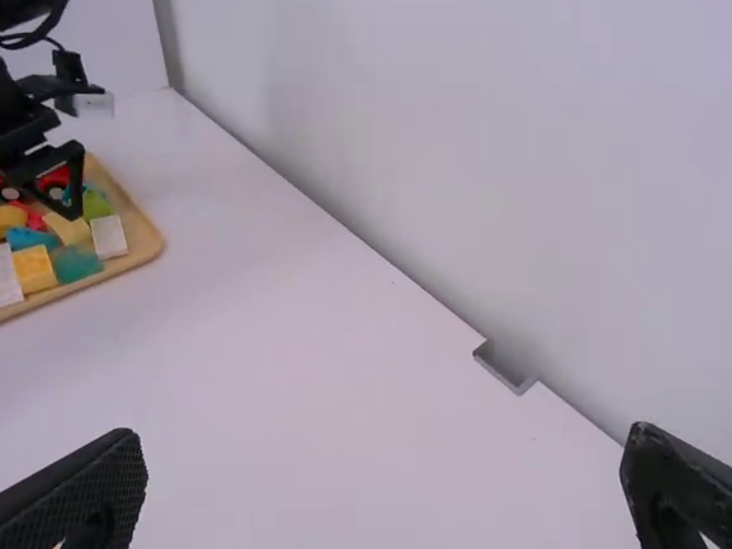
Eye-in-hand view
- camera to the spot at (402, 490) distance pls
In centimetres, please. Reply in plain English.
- I'd estimate 40.9 cm.
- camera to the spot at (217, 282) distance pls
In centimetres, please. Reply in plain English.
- I'd estimate 55.7 cm.
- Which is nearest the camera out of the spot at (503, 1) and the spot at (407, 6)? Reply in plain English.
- The spot at (503, 1), I think.
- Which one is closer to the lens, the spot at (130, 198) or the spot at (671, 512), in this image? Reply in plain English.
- Pretty sure it's the spot at (671, 512).
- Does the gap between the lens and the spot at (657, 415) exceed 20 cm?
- yes
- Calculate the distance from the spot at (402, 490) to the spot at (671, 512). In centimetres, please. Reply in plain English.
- Around 35.8 cm, point to point.
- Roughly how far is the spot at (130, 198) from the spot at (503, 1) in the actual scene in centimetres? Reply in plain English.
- Straight line: 49.2 cm.
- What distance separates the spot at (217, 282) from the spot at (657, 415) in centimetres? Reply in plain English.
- Estimated: 45.7 cm.
